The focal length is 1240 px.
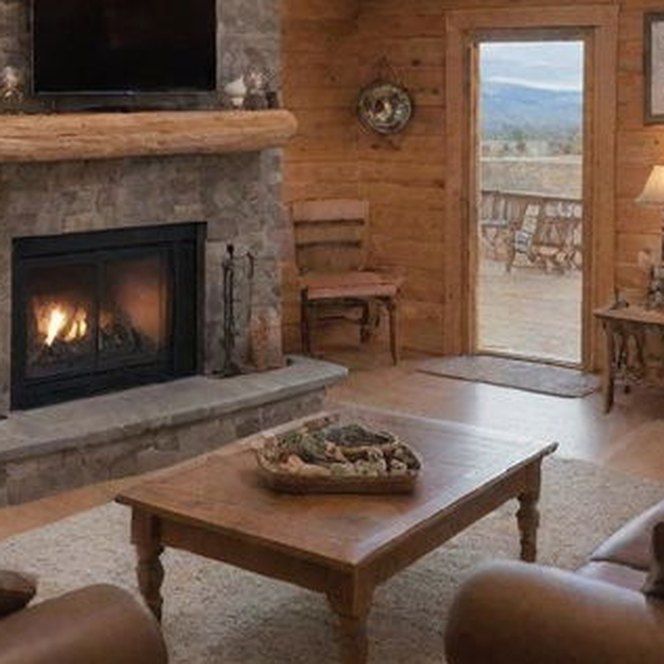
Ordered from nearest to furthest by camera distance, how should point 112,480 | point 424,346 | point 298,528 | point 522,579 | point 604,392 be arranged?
point 522,579
point 298,528
point 112,480
point 604,392
point 424,346

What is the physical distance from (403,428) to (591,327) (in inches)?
126

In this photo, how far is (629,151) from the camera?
6.84 m

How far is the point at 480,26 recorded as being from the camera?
7.26m

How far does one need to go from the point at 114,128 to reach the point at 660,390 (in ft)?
10.8

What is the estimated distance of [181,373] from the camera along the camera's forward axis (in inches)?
254

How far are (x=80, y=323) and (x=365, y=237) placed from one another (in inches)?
92.3

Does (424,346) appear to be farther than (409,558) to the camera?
Yes

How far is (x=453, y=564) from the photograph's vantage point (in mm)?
4387

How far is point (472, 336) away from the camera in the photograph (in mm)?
7713

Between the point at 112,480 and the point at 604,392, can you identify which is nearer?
the point at 112,480

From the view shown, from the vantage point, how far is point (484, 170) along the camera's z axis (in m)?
9.48

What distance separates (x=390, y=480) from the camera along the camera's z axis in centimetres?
365

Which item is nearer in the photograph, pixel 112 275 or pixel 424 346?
pixel 112 275

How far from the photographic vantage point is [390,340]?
7553 millimetres

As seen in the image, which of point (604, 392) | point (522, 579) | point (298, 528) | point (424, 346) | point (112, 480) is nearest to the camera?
point (522, 579)

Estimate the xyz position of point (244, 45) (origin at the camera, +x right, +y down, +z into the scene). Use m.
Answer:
(-0.47, -1.53, 6.48)

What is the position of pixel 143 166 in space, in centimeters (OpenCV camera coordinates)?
(-93, -82, 608)

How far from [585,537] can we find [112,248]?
2.72 meters

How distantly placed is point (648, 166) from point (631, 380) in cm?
119

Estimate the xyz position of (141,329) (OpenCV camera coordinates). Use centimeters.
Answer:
(-96, -2, 629)

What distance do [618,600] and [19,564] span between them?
101 inches

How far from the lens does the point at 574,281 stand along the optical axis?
9397 mm
